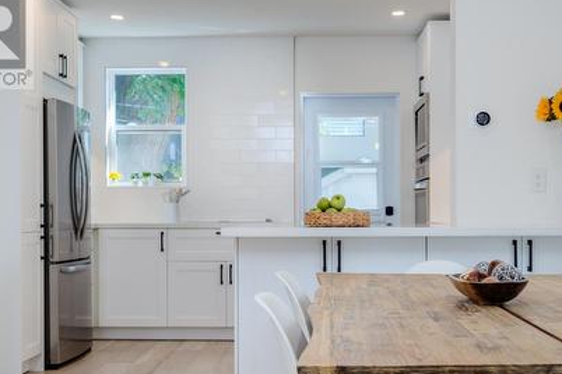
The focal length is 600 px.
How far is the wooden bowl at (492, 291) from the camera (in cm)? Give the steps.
Edges: (447, 277), (527, 283)
Real size ≈ 22.9 cm
Apparent size = √((527 − 447)² + (283 − 277)²) = 80 px
Distance = focal length × real size / apparent size = 600 × 22.9 / 80 = 171.8 cm
